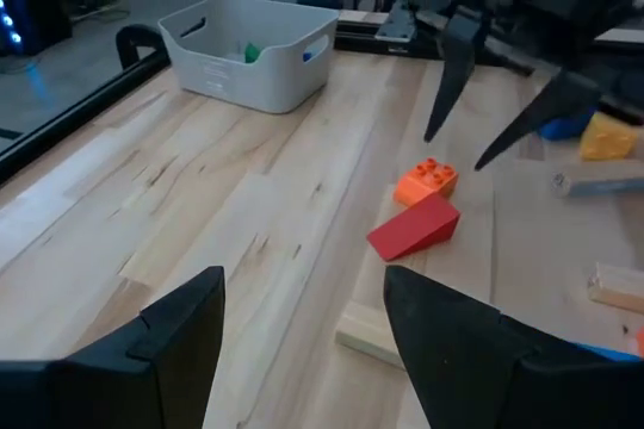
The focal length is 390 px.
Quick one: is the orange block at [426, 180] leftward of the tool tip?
No

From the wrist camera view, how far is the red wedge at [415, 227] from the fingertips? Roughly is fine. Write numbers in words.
Twenty-one centimetres

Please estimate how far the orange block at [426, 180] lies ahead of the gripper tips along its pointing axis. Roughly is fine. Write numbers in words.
Twenty-two centimetres

